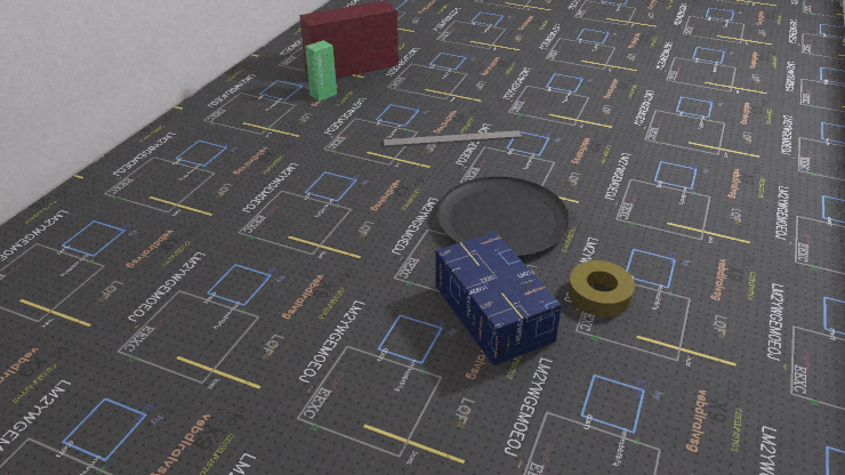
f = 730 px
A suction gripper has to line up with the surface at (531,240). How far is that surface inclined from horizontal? 0°
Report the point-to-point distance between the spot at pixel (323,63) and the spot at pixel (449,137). 226 mm
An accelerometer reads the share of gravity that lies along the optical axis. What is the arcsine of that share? 39°
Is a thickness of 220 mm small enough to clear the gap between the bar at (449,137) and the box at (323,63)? no
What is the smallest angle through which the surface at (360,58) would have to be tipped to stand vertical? 0°
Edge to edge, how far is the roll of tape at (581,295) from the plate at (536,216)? 46 mm
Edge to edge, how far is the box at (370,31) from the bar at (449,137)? 211 mm
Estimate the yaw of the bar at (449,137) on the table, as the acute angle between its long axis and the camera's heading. 83°
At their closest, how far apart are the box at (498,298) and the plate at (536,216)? 8 mm
